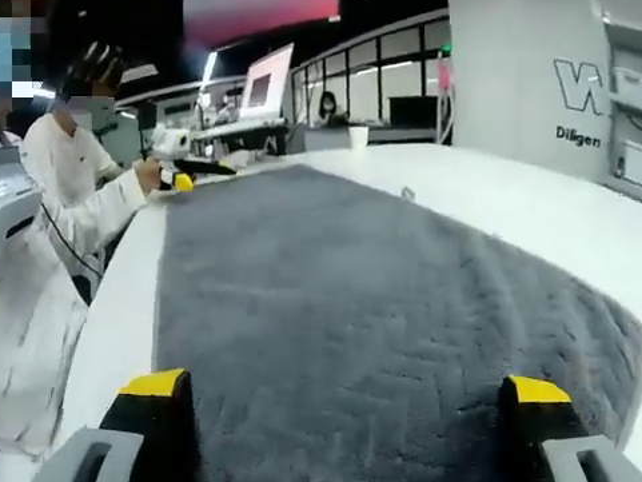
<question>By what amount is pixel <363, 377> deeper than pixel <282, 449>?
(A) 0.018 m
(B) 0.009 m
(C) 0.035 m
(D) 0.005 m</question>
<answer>C</answer>
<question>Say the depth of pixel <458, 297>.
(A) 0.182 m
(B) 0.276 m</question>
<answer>A</answer>
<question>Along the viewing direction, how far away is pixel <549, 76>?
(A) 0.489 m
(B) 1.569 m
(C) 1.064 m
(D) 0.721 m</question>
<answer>B</answer>
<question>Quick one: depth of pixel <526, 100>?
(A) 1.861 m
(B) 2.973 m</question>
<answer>A</answer>
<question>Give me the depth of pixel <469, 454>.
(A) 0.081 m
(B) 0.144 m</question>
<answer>A</answer>
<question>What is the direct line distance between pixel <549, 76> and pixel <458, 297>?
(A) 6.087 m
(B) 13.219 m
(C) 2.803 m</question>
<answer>C</answer>
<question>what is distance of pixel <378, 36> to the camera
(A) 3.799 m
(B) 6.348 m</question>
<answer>A</answer>
